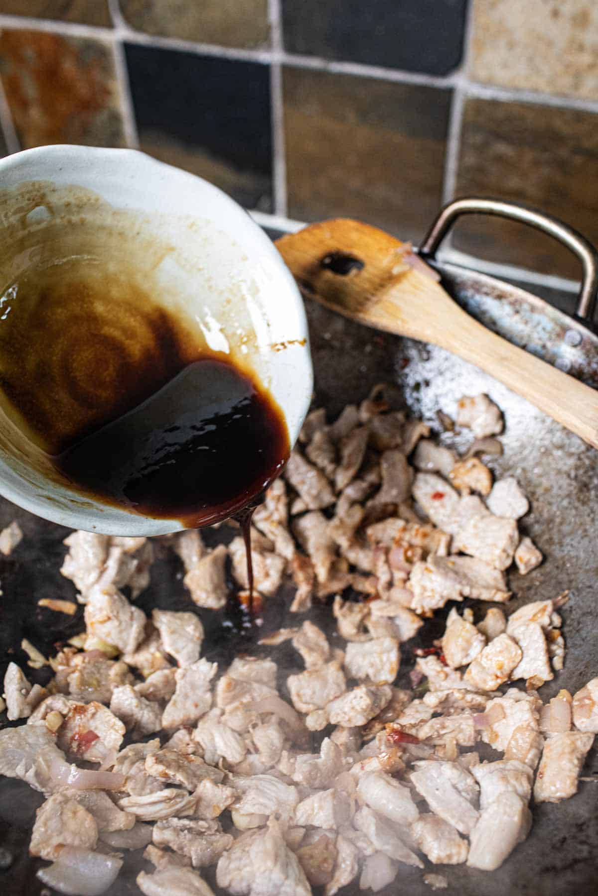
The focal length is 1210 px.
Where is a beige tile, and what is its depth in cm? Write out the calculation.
Position in the image: (364, 149)
Edge pixels: (285, 104), (439, 193)
Size in the image = sqrt((439 - 285)**2 + (193 - 104)**2) = 178 px
Actual size ~ 10.6 cm
Distance = focal length * actual size / size in the image = 1210 * 10.6 / 178 = 72.1 cm
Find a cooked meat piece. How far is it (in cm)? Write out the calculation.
Position in the image: (454, 582)
Edge pixels: (409, 585), (504, 579)
Size in the image = sqrt((504 - 409)**2 + (585 - 579)**2) = 95 px
Actual size ~ 4.3 cm
Distance = focal length * actual size / size in the image = 1210 * 4.3 / 95 = 54.8 cm
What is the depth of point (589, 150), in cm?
64.5
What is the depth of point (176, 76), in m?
0.749
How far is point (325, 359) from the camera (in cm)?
60.9
